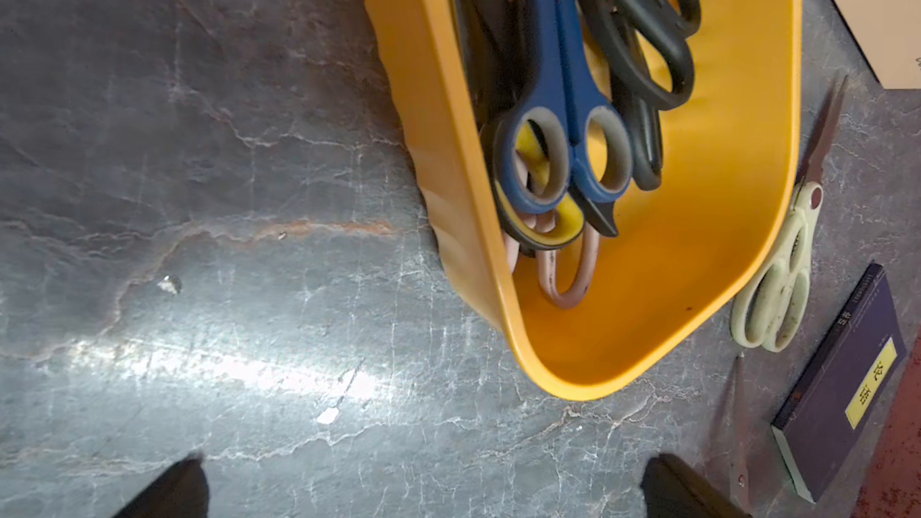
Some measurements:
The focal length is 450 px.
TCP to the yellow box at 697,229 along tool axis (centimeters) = 13.4
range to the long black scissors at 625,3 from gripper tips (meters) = 0.168
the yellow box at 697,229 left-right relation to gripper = right
